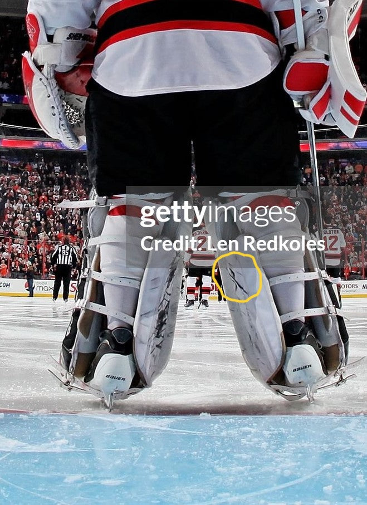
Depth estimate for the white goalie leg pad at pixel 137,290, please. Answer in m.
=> approximately 2.43 meters
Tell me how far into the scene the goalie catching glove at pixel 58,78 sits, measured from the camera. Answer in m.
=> approximately 2.62 meters
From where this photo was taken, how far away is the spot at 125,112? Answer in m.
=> approximately 2.45 meters
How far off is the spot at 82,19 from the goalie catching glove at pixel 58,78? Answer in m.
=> approximately 0.21 meters
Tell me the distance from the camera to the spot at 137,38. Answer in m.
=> approximately 2.40 meters
